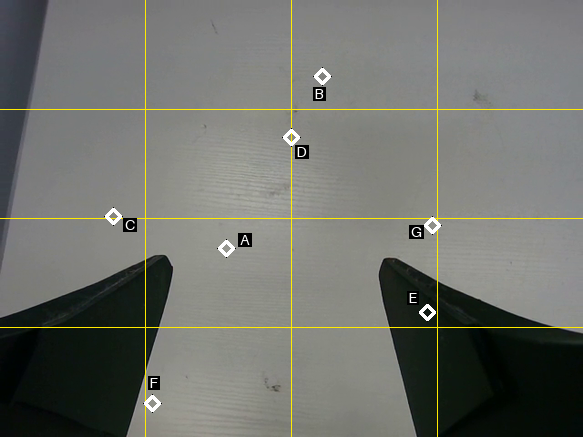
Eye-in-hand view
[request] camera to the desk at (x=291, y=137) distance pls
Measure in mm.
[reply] 366 mm
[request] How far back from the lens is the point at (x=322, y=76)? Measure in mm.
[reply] 375 mm
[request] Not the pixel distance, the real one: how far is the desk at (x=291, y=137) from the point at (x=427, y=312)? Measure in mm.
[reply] 291 mm
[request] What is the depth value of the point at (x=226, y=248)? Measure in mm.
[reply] 351 mm
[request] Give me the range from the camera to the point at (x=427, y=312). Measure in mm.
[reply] 100 mm
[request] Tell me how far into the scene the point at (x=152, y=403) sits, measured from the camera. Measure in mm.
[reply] 331 mm
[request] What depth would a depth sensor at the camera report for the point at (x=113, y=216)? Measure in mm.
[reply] 360 mm
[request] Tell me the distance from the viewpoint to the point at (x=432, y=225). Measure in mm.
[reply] 348 mm
